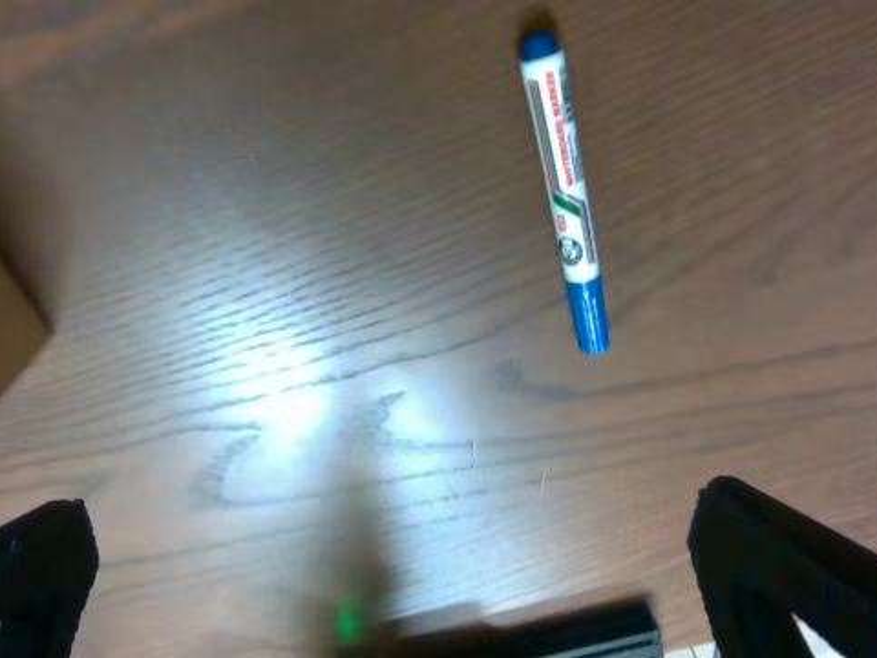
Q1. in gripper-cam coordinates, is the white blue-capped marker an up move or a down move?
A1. Up.

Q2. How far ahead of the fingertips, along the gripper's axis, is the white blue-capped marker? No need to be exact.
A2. About 16 centimetres.

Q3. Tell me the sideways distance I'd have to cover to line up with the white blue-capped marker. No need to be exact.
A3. 6 centimetres right.

